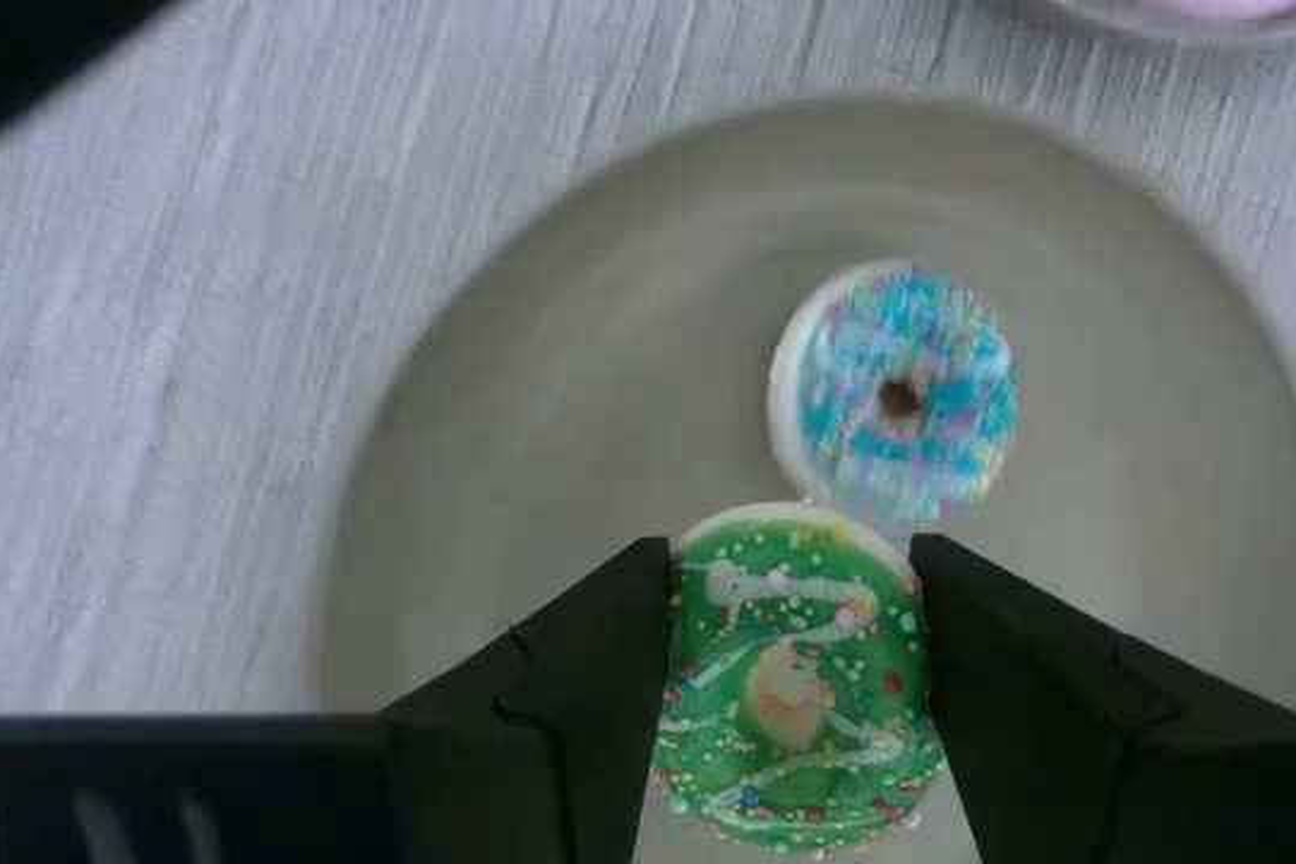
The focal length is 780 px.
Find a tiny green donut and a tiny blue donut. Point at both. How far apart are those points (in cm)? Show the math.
Tiny green donut: pixel (798, 742), depth ≈ 9.7 cm
Tiny blue donut: pixel (894, 392), depth ≈ 14.9 cm
Gap across the image ≈ 5.2 cm
Depth gap = 14.9 − 9.7 = 5.2 cm
Straight-line distance = √(gap across the image² + depth gap²) = √(5.2² + 5.2²) = 7.4 cm
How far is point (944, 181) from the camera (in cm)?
15.1
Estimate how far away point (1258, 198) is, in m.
0.186
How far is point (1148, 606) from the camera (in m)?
0.181
